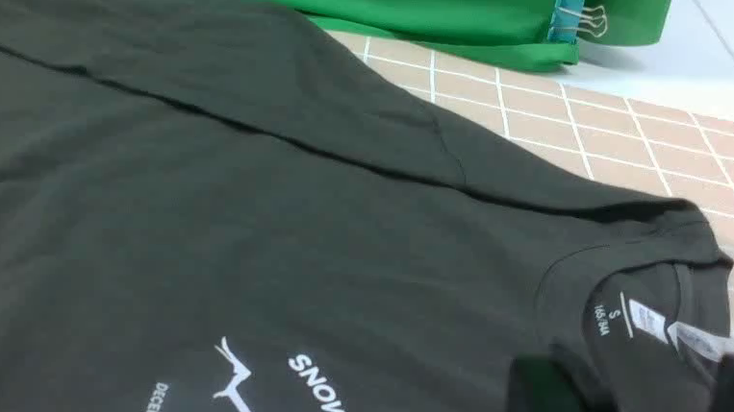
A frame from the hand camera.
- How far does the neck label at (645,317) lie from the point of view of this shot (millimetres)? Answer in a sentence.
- From the lens, the neck label at (645,317) is about 405 mm away.
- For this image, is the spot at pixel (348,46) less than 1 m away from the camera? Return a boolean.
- true
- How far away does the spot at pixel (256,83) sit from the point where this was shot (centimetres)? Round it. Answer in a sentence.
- Seen from the camera, the spot at pixel (256,83) lies at a depth of 53 cm.
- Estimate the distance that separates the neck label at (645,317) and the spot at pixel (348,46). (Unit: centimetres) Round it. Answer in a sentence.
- The distance of the neck label at (645,317) from the spot at pixel (348,46) is about 29 cm.
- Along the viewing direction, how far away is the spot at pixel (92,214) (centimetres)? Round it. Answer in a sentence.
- Relative to the camera, the spot at pixel (92,214) sits at a depth of 39 cm.
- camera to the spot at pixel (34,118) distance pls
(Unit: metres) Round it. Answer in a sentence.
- The camera sees the spot at pixel (34,118) at a depth of 0.44 m.
